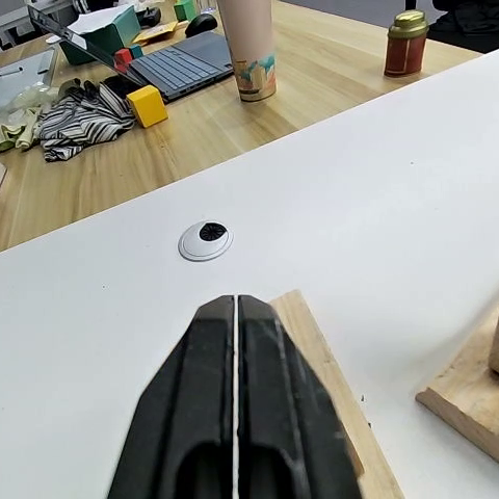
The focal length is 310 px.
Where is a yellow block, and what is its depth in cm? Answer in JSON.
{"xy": [146, 101], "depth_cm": 53.5}
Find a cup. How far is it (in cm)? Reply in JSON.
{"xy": [246, 18], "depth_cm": 44.7}
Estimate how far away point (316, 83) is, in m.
0.515
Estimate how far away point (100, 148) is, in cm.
54.0
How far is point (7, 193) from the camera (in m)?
0.511
